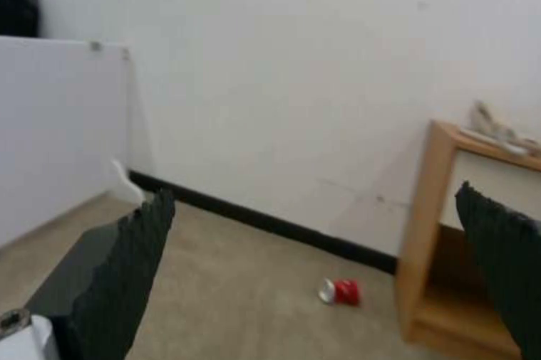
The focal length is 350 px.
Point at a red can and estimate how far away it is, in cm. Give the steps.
Location: (342, 290)
Edge pixels: (318, 291), (358, 292)
Size in the image = √((358 − 318)² + (292 − 291)²) = 40 px
Real size ≈ 12.0 cm
Distance from the camera = focal length × real size / size in the image = 350 × 12.0 / 40 = 105.0 cm
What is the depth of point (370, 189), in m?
1.207
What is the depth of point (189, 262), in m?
1.051
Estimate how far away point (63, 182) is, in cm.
105.9
